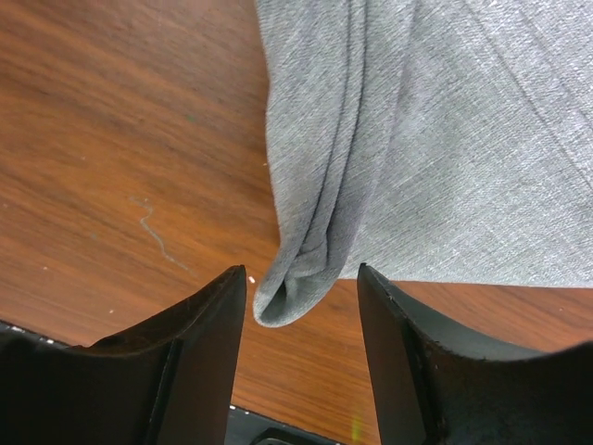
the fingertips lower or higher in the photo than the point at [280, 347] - higher
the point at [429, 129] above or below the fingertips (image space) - above
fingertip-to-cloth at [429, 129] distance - 7.6cm
